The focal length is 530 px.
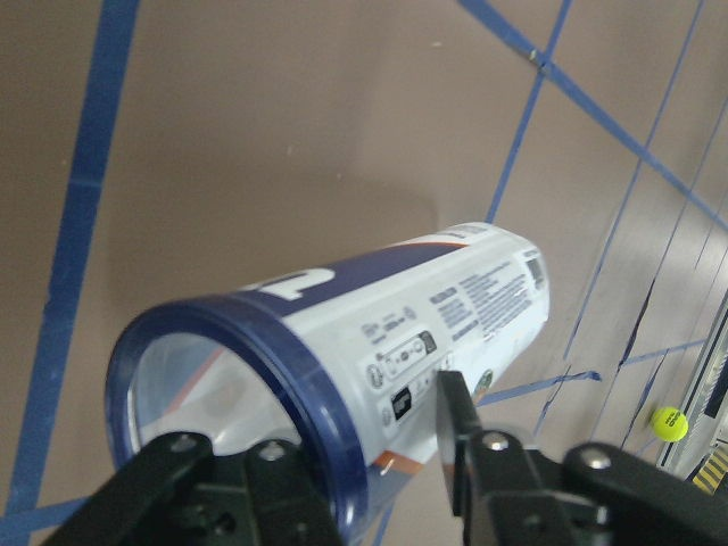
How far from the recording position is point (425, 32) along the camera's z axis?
24.3cm

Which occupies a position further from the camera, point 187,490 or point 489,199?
point 489,199

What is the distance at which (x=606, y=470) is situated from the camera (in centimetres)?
10.4

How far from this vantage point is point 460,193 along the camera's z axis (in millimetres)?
308

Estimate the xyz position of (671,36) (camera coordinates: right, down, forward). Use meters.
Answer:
(0.259, -0.204, 0.461)

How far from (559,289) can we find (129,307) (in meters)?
0.378

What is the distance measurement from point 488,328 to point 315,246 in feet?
0.288

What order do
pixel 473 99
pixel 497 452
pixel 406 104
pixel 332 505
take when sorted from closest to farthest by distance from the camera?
1. pixel 332 505
2. pixel 497 452
3. pixel 406 104
4. pixel 473 99

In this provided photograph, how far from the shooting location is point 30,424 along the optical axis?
6.89 inches

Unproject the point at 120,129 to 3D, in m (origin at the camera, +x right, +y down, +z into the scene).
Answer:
(-0.078, -0.044, 0.163)

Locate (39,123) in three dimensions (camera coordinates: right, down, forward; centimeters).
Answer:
(-9.3, -4.1, 14.7)

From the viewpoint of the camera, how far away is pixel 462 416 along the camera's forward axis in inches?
5.15

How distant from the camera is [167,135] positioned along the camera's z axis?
17.4cm

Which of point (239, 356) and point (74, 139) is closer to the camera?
point (239, 356)

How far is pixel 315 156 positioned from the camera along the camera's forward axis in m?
0.222

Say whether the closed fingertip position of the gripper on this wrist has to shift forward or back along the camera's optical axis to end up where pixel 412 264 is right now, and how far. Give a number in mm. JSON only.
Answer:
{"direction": "forward", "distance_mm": 31}

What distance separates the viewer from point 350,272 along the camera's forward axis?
0.173m

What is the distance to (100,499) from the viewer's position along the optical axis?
93 mm

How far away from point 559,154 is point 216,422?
0.304 metres

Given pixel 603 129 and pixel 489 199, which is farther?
pixel 603 129

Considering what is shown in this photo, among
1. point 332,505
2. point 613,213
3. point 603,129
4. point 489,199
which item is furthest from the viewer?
point 613,213

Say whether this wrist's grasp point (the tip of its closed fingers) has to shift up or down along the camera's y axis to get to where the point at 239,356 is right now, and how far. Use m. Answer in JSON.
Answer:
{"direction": "up", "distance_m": 0.018}

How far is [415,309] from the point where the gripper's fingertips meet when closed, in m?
0.028

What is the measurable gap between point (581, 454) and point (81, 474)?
0.583 ft

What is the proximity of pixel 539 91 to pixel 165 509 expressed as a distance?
1.042 feet

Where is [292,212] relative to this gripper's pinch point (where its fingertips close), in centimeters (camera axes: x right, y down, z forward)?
(-4.5, -6.3, 6.4)

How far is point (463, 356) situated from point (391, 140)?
0.391ft
